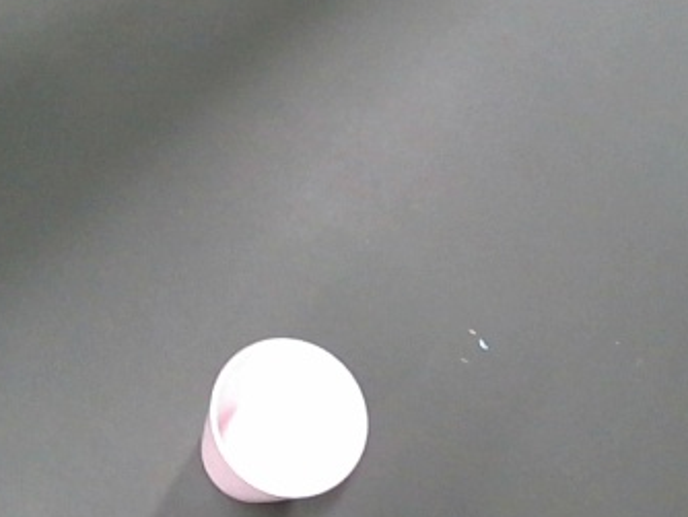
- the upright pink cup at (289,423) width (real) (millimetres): 79
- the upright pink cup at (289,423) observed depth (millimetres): 386
